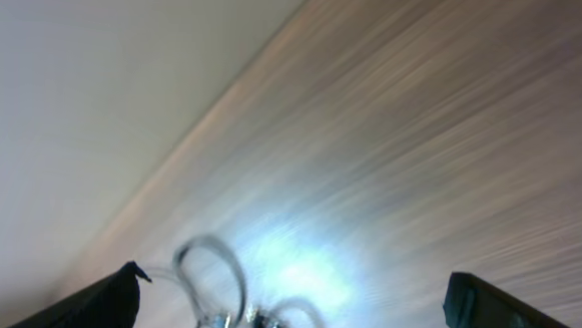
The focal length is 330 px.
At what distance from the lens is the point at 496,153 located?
0.936 ft

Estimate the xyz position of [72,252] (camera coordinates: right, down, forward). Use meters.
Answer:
(-0.565, 0.229, 0.842)

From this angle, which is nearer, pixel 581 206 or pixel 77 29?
pixel 581 206

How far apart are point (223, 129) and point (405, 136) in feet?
0.95

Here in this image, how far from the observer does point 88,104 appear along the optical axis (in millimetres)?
447

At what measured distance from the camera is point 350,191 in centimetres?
37.4

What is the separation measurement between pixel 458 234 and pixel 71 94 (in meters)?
0.48

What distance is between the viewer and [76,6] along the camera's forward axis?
330 mm

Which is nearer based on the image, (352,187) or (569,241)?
(569,241)

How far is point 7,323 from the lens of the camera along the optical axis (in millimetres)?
941

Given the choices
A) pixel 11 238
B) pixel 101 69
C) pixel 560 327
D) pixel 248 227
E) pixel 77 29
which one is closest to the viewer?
pixel 560 327

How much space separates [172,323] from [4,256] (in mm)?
448

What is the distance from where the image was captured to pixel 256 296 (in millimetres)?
457

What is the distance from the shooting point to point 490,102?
29.0cm

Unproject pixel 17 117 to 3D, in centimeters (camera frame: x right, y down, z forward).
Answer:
(-34.8, -5.9, 41.8)

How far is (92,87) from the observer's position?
0.42m

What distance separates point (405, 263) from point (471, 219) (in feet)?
0.26

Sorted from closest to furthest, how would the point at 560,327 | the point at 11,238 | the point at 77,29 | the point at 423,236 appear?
the point at 560,327
the point at 423,236
the point at 77,29
the point at 11,238

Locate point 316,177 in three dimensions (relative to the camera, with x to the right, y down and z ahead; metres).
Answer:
(0.031, 0.016, 0.404)

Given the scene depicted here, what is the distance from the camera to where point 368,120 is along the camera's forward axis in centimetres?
36.4

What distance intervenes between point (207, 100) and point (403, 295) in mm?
403

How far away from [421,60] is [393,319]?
0.887 ft

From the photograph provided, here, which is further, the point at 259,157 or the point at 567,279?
the point at 259,157
